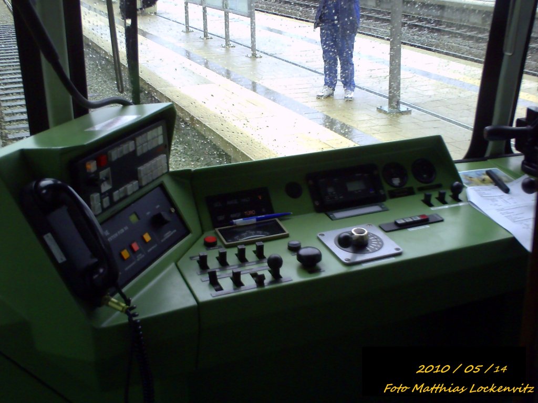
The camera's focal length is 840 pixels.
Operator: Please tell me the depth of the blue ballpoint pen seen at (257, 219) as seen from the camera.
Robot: About 1.82 m.
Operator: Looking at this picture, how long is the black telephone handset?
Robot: About 0.23 m.
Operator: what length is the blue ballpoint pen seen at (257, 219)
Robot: About 0.13 m.
